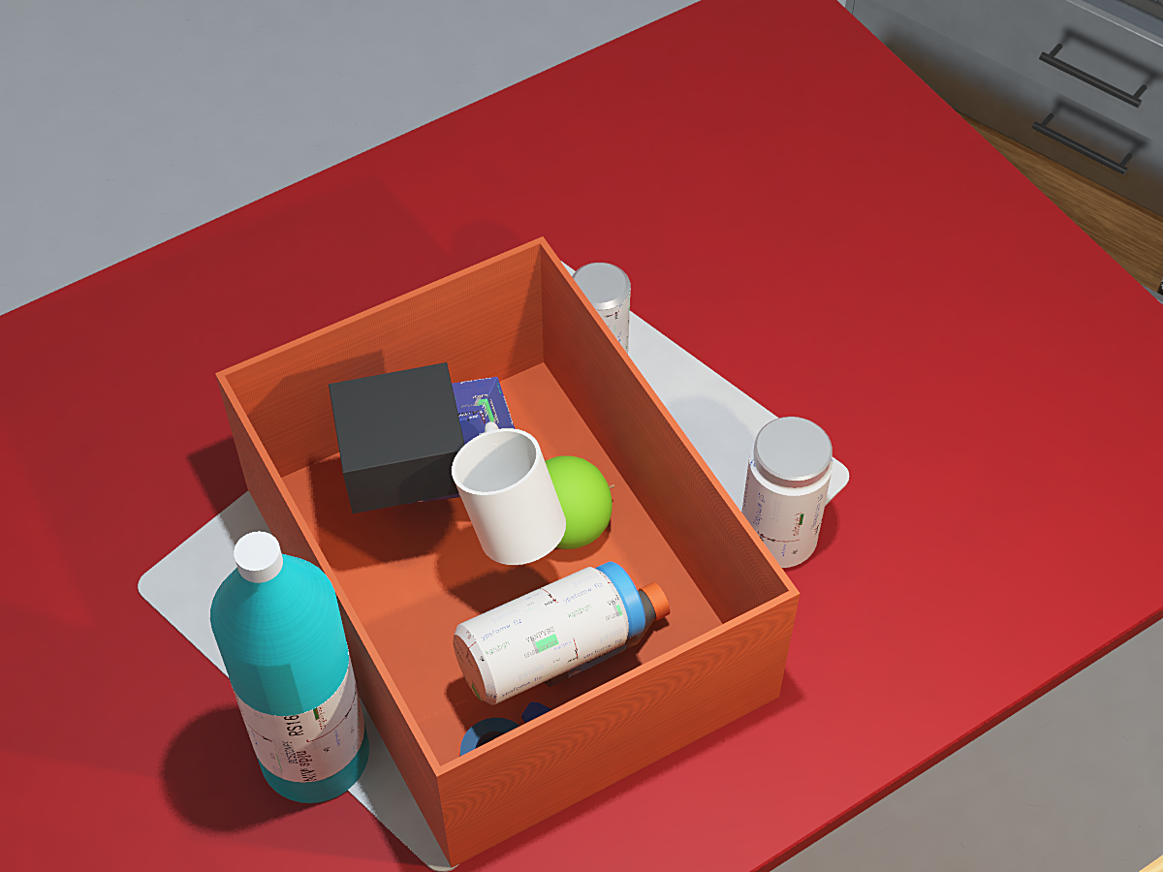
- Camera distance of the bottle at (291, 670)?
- 1.23 m.
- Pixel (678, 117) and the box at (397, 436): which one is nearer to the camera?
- The box at (397, 436).
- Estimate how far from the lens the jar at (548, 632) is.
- 1.36 m.
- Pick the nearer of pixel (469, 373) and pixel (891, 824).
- Pixel (469, 373).
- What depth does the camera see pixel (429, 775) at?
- 1.27 m.
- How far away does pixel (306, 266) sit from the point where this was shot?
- 1.72 m.
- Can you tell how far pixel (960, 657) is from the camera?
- 1.48 m.
